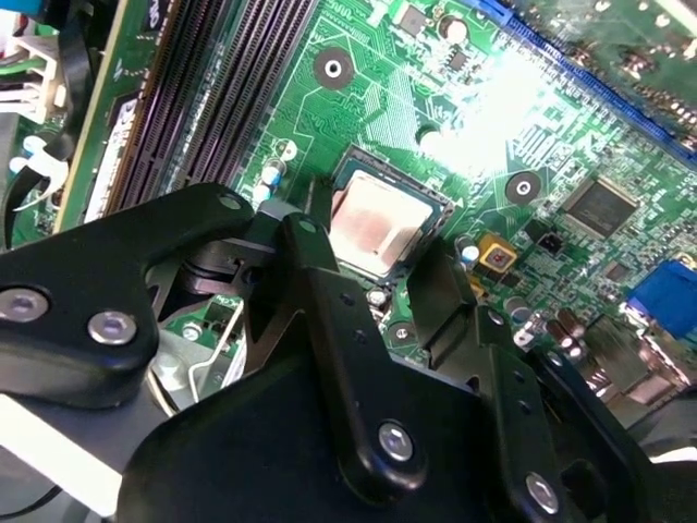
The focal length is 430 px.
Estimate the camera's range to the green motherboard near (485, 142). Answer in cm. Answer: 14.0
